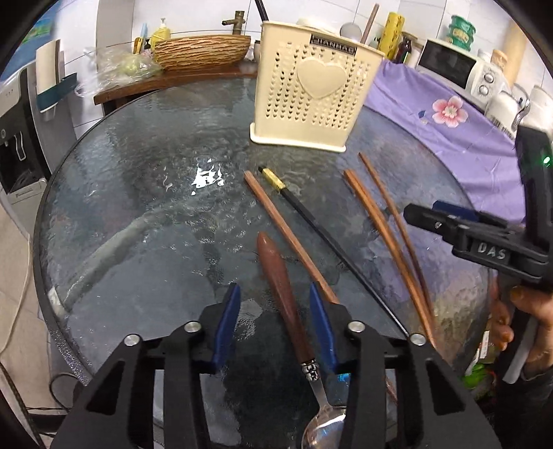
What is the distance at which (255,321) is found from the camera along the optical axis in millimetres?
124

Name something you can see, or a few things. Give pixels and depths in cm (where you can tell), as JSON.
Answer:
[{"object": "round glass table", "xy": [138, 193]}, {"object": "cream utensil holder", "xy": [311, 93], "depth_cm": 20.1}, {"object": "microwave", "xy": [453, 66]}, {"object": "wooden-handled spoon", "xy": [282, 294], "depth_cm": 13.1}, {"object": "woven basket", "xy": [202, 50]}]

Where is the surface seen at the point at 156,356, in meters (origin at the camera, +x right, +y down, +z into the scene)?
(-0.046, 0.047, 0.061)

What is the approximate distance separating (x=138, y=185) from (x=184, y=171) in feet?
0.169

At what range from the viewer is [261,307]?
130 mm

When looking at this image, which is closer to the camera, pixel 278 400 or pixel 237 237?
pixel 278 400

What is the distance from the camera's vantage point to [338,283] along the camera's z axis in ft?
0.489

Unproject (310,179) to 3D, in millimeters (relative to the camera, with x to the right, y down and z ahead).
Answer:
(37, -57, 222)

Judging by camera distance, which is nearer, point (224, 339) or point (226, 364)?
point (224, 339)

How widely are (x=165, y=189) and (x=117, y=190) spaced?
2.30 inches

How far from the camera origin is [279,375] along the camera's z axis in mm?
104

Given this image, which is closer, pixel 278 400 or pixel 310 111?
pixel 278 400

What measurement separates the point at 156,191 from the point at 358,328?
19.7cm

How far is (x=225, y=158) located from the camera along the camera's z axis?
8.80 inches

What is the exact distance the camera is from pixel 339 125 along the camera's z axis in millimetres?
239

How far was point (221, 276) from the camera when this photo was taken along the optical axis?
0.139 meters

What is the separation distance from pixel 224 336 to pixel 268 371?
0.050 metres

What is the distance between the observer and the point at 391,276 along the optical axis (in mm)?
160
